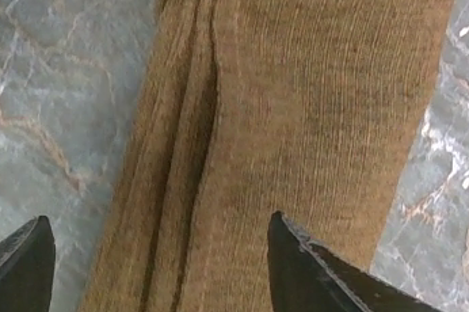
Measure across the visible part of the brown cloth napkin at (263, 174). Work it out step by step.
True size ≈ 8.3 cm
Edge pixels: (132, 139), (387, 207)
Apparent size = √((387 − 132)² + (207 − 139)²) = 264 px
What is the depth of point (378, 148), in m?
0.18
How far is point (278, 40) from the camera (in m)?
0.17
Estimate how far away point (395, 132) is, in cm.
17.6
